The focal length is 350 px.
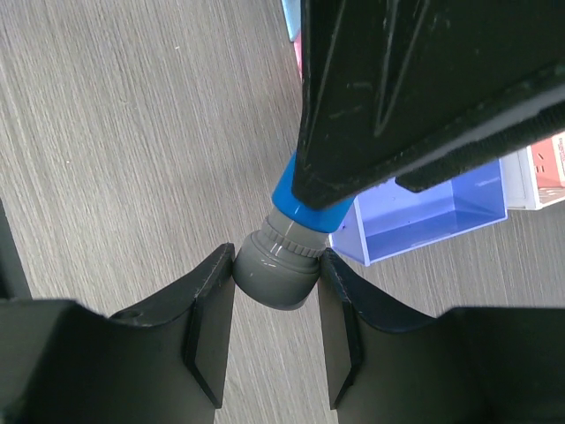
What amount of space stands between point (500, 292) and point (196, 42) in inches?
18.06

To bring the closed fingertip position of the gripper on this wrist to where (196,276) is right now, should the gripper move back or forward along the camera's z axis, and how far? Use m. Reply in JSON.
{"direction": "back", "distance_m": 0.044}

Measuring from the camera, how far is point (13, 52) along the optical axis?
11.32 inches

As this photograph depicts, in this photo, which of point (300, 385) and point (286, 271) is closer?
point (286, 271)

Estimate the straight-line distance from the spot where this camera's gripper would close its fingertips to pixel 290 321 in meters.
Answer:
0.236

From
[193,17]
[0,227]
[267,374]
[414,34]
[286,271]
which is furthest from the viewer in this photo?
[267,374]

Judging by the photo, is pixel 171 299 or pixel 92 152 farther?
pixel 92 152

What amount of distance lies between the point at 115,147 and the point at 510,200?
394 millimetres

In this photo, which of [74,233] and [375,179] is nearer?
[375,179]

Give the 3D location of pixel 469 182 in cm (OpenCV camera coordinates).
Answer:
(20.4, -3.2, 37.8)

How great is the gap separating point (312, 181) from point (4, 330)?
81 millimetres

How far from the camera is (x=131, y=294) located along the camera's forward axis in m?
0.321

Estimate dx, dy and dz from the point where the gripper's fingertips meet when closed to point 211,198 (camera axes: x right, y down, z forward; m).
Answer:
(-0.068, -0.031, 0.187)

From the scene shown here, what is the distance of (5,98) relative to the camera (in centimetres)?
28.7

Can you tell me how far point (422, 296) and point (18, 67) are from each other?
18.16 inches

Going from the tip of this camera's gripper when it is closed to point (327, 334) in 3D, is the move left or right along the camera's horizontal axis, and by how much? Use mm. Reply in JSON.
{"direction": "right", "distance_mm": 17}

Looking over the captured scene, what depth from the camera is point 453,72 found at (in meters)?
0.062

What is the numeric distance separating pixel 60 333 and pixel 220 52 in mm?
341

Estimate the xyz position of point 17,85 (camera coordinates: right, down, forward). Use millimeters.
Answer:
(-225, -107, 289)

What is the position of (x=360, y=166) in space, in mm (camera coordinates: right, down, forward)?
(19, -11, 87)

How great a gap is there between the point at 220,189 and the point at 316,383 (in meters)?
0.234

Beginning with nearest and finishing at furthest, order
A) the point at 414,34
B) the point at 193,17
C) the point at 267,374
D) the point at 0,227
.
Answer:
the point at 414,34
the point at 0,227
the point at 193,17
the point at 267,374

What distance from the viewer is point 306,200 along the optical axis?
10.9 centimetres

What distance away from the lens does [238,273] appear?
12.7cm

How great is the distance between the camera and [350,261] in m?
0.378

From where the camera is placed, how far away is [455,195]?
401 mm

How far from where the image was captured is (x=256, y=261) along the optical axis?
122 mm
